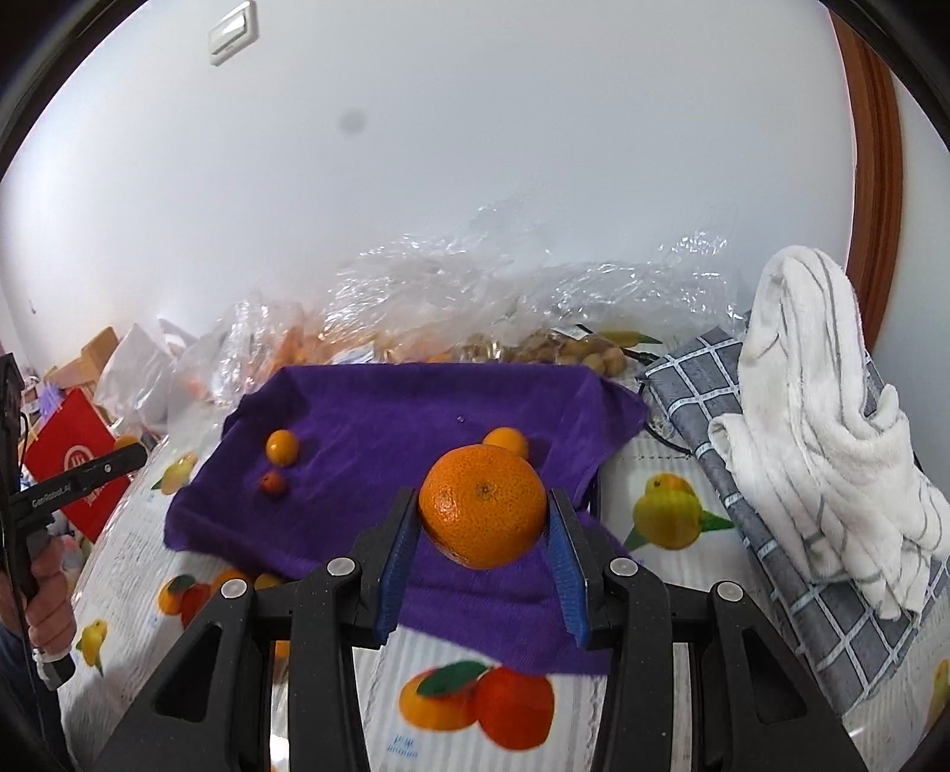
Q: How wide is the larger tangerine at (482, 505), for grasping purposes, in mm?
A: 37 mm
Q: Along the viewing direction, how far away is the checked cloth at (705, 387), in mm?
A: 250 mm
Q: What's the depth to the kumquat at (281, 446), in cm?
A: 28.5 cm
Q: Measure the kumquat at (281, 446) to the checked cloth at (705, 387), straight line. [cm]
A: 35.6 cm
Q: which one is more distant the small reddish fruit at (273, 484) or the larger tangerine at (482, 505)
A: The small reddish fruit
